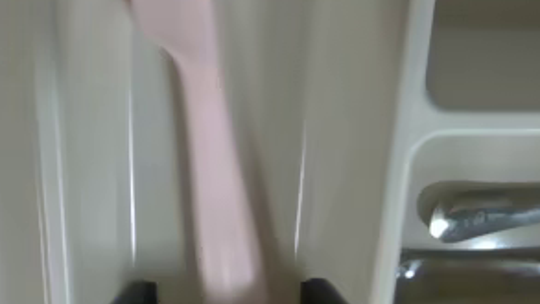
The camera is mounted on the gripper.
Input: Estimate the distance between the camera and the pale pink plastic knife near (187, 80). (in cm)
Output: 17.8 cm
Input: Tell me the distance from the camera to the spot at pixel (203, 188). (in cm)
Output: 19.1 cm
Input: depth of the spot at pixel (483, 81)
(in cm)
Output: 15.5 cm
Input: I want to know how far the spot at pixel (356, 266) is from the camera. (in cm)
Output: 16.4 cm
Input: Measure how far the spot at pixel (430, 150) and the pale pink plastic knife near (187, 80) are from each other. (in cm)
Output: 8.0 cm
